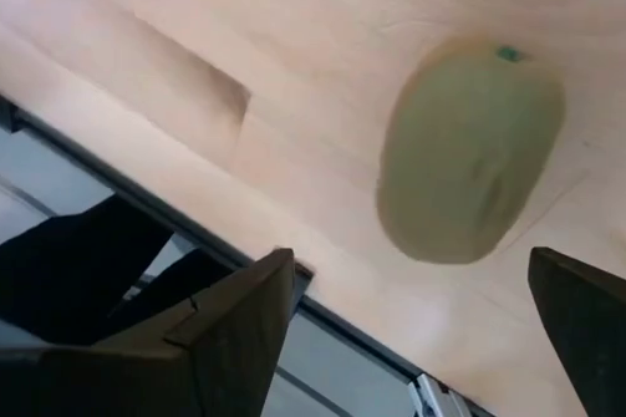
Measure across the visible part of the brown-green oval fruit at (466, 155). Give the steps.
Real span ≈ 5.6 cm
Opposite edges: (392, 119), (532, 188)
Span in the image = √((532 - 392)² + (188 - 119)²) = 156 px
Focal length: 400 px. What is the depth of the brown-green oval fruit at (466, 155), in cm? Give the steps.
Distance from the camera = focal length · real span / span in the image = 400 · 5.6 / 156 = 14.4 cm
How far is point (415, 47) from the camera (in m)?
0.13
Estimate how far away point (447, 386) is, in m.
0.22
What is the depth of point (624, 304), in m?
0.07
